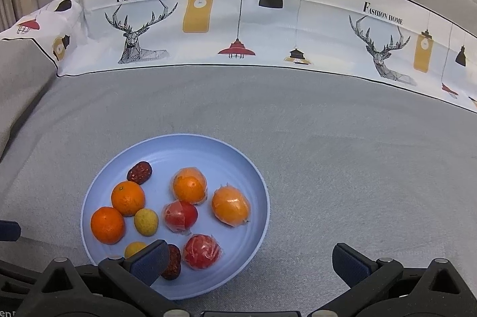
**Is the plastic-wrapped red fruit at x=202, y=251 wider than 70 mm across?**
No

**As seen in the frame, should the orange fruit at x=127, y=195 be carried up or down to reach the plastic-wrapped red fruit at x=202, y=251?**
Down

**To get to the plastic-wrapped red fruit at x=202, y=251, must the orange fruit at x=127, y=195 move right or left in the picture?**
Right

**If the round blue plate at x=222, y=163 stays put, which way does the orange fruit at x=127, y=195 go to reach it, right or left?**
Right

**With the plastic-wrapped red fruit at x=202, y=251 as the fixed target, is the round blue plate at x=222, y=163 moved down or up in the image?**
Down

